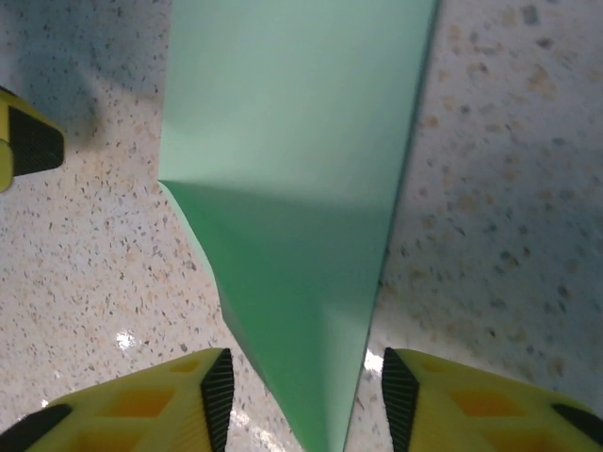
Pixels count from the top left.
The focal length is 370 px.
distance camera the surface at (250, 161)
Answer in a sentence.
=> That's 13.1 cm.
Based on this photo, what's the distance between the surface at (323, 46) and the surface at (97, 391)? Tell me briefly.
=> Around 10.8 cm, point to point.
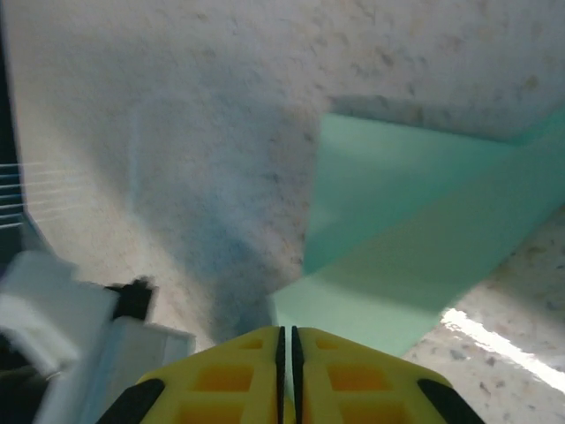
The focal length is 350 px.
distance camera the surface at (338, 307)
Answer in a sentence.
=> That's 14.5 cm.
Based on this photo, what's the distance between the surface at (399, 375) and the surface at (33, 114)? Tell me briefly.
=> Around 52.7 cm, point to point.
